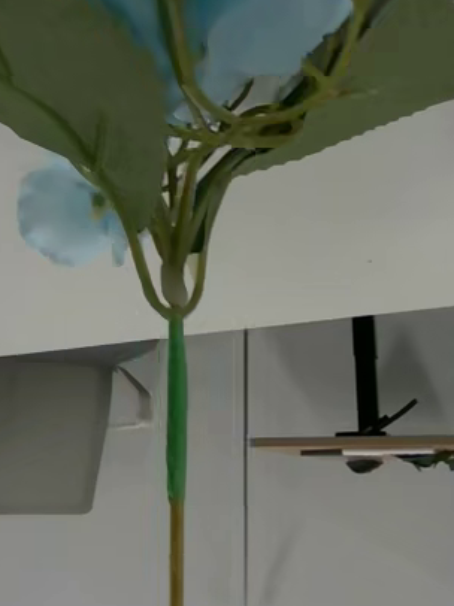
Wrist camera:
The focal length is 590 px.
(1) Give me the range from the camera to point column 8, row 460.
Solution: I'd estimate 1.838 meters.
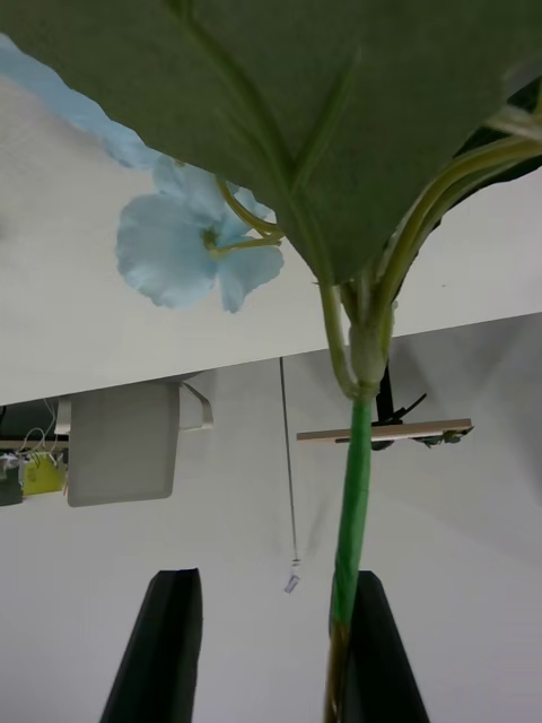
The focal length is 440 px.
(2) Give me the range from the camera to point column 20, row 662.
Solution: I'd estimate 2.335 meters.
